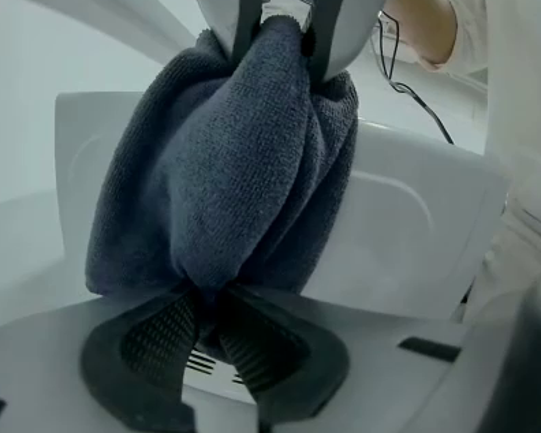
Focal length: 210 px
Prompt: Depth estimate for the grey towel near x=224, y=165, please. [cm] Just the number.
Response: 7.5

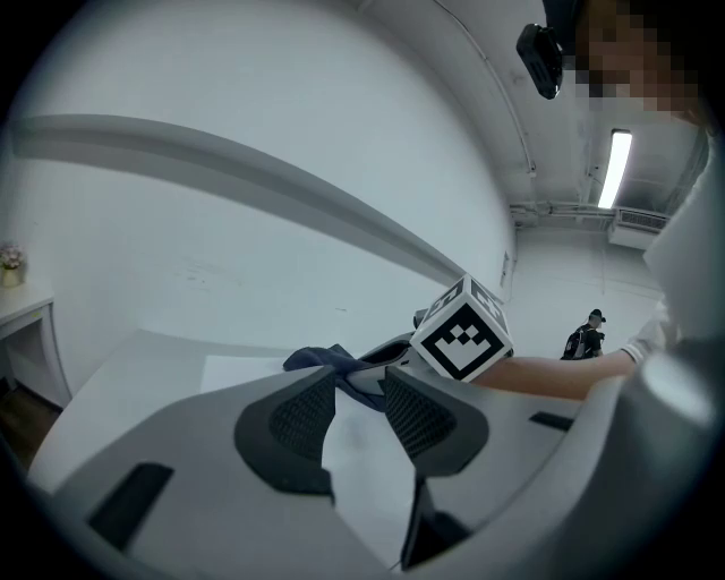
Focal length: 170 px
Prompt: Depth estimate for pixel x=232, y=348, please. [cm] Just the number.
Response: 58.8

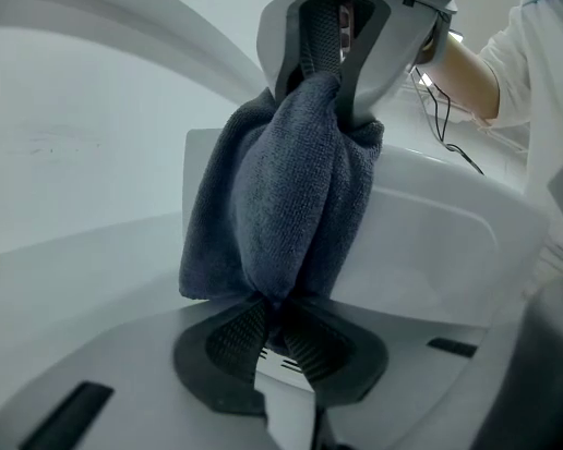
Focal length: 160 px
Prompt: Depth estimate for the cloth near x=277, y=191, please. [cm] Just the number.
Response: 7.8

